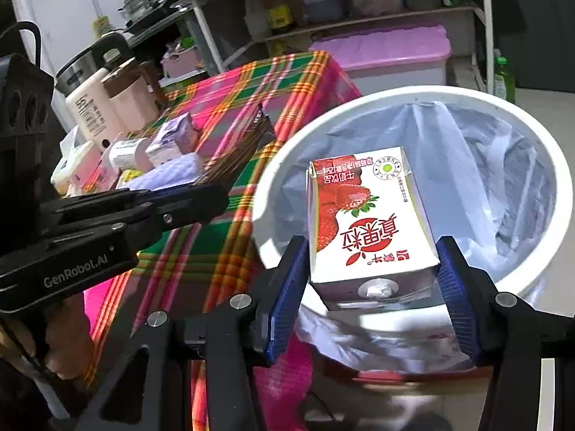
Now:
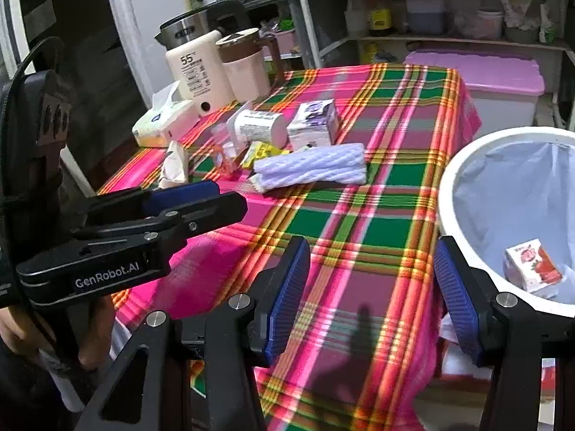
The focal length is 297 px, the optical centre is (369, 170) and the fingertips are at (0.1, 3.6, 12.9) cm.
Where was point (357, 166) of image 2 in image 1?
[191, 176]
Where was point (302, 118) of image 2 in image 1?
[159, 138]
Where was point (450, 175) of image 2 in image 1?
[274, 167]
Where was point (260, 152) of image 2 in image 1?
[127, 179]
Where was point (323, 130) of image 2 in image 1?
[173, 146]
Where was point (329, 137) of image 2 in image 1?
[181, 151]
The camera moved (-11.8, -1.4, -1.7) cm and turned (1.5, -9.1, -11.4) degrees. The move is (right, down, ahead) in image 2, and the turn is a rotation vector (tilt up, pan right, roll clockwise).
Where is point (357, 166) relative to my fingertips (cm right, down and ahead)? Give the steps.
In image 1: (191, 176)
Lens distortion: too large to triangulate
Depth by eye ~ 29.3 cm
Right of the camera = (x - centre x) * depth / focal length = (357 - 369) * 29.3 / 297 = -1.2 cm
Down from the camera = (y - centre y) * depth / focal length = (166 - 170) * 29.3 / 297 = -0.4 cm
Offset = (right, down, depth) - fingertips = (-1.2, -0.4, 29.3) - (0.1, 3.6, 12.9) = (-1.3, -4.0, 16.4) cm
Between the fingers? no
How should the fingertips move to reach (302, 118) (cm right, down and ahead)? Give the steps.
In image 1: (159, 138)
Lens distortion: too large to triangulate
Depth by eye ~ 36.2 cm
Right of the camera ~ -8.4 cm
Down from the camera ~ -6.5 cm
Offset = (right, down, depth) - fingertips = (-8.4, -6.5, 36.2) - (0.1, 3.6, 12.9) = (-8.5, -10.1, 23.3) cm
Between the fingers? no
